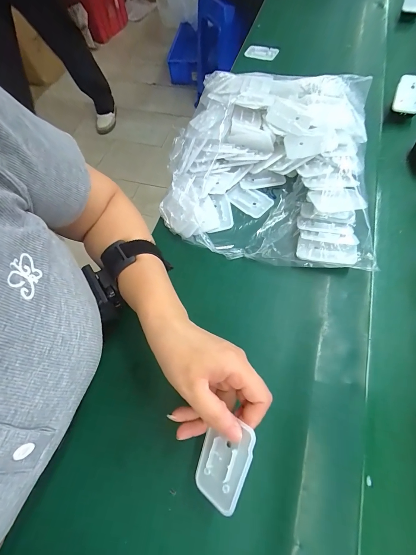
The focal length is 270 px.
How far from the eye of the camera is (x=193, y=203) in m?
0.373

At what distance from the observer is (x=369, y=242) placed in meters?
0.327

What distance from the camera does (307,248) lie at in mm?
338

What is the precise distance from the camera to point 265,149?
411 mm

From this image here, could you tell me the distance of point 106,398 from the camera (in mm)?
336

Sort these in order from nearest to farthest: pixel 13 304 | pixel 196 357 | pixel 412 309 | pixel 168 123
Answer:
pixel 13 304 → pixel 196 357 → pixel 412 309 → pixel 168 123

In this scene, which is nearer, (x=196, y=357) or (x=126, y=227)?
(x=196, y=357)

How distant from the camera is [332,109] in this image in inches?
15.06

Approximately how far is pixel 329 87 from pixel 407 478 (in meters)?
0.483

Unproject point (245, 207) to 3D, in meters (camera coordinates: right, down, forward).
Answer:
(0.055, -0.102, 0.399)

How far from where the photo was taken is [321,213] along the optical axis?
0.344 m

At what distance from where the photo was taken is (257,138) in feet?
1.321

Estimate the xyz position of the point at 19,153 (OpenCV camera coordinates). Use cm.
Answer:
(-13.2, -8.6, 19.1)

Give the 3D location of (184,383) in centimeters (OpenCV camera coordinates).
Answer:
(-1.8, 8.4, 21.7)

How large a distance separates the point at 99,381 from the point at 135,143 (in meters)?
1.521

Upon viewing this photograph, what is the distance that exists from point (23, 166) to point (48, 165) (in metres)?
0.026

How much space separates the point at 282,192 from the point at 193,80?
1539 mm

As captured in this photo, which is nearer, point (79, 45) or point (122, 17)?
point (79, 45)

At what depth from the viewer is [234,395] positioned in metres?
0.246

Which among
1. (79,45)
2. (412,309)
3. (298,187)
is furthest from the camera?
(79,45)

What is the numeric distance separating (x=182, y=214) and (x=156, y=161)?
1.320 metres

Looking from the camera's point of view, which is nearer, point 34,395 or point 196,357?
point 34,395

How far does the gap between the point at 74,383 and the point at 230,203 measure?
308 millimetres
